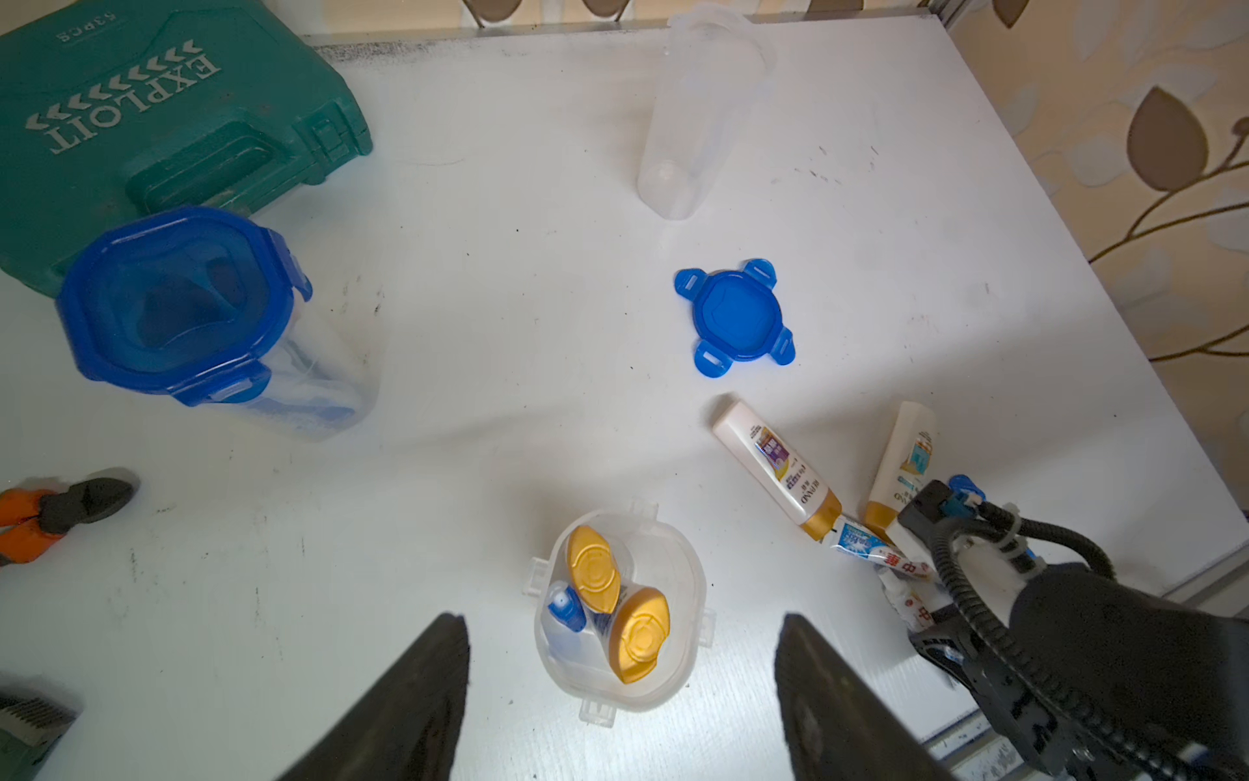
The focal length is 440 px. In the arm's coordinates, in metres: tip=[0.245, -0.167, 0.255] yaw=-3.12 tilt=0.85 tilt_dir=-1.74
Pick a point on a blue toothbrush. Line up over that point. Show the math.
Blue toothbrush: pixel (566, 604)
Where the gripper would land: (566, 597)
Gap right in the picture ≈ 0.000 m
Gap up in the picture ≈ -0.003 m
Picture right, in the arm's axes = (cos(yaw), sin(yaw)) = (cos(-3.12), sin(-3.12)) = (-1.000, -0.022)
Picture up, in the arm's axes = (-sin(yaw), cos(yaw)) = (0.022, -1.000)
Move = gap right × picture right + gap up × picture up = 0.000 × (-1.000, -0.022) + (-0.003) × (0.022, -1.000) = (0.000, 0.003) m
New position = tip + move = (0.245, -0.167) + (0.000, 0.003) = (0.245, -0.164) m
Length of the move = √(0.000² + 0.003²) = 0.003 m
Lined up before the move (within 0.02 m)? 0.003 < 0.02, so yes
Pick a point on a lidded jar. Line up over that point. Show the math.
Lidded jar: pixel (182, 297)
Where the gripper would land: (566, 597)
Gap right in the picture ≈ -0.198 m
Gap up in the picture ≈ 0.131 m
Picture right, in the arm's axes = (cos(yaw), sin(yaw)) = (cos(-3.12), sin(-3.12)) = (-1.000, -0.022)
Picture up, in the arm's axes = (-sin(yaw), cos(yaw)) = (0.022, -1.000)
Move = gap right × picture right + gap up × picture up = -0.198 × (-1.000, -0.022) + 0.131 × (0.022, -1.000) = (0.201, -0.127) m
New position = tip + move = (0.245, -0.167) + (0.201, -0.127) = (0.446, -0.294) m
Length of the move = √(0.201² + (-0.127)²) = 0.238 m
Lined up before the move (within 0.02 m)? 0.238 ≥ 0.02, so no
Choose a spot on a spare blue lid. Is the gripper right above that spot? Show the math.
Spare blue lid: pixel (736, 315)
Where the gripper would land: (566, 597)
Gap right in the picture ≈ 0.156 m
Gap up in the picture ≈ 0.216 m
Picture right, in the arm's axes = (cos(yaw), sin(yaw)) = (cos(-3.12), sin(-3.12)) = (-1.000, -0.022)
Picture up, in the arm's axes = (-sin(yaw), cos(yaw)) = (0.022, -1.000)
Move = gap right × picture right + gap up × picture up = 0.156 × (-1.000, -0.022) + 0.216 × (0.022, -1.000) = (-0.151, -0.219) m
New position = tip + move = (0.245, -0.167) + (-0.151, -0.219) = (0.094, -0.386) m
Length of the move = √((-0.151)² + (-0.219)²) = 0.266 m
Lined up (within 0.02 m)? 0.266 ≥ 0.02, so no
